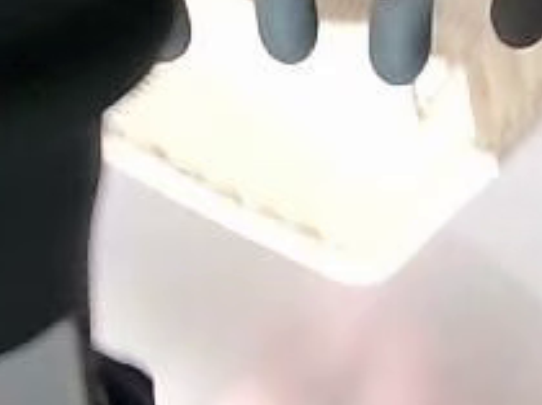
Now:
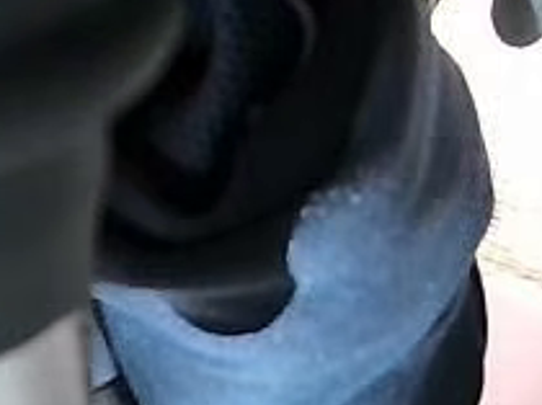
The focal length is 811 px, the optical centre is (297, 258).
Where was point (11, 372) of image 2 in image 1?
on the gripper
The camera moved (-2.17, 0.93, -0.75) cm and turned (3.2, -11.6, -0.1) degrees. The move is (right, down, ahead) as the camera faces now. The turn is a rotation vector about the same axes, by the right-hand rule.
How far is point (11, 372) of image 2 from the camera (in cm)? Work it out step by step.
Match in image 1: it moves with the camera, so can't triangulate
Depth ≈ 7.4 cm
